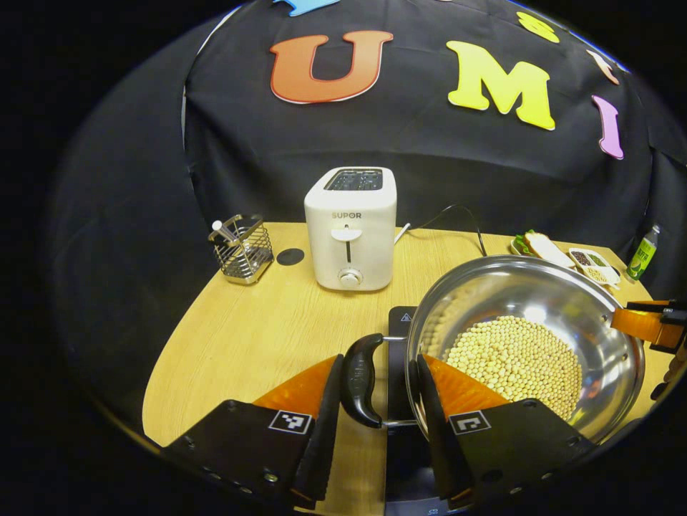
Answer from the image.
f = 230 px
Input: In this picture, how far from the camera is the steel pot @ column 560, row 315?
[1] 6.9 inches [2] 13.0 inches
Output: [1] 6.9 inches
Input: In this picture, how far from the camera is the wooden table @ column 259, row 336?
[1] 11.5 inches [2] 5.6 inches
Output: [1] 11.5 inches
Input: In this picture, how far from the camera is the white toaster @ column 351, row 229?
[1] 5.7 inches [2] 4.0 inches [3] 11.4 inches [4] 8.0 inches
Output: [3] 11.4 inches
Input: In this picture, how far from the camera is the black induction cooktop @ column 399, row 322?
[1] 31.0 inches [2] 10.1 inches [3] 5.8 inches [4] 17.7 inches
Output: [2] 10.1 inches
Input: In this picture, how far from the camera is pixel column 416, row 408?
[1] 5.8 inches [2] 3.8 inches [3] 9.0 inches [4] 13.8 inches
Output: [2] 3.8 inches
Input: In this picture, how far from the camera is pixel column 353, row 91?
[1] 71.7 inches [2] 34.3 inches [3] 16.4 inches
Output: [3] 16.4 inches
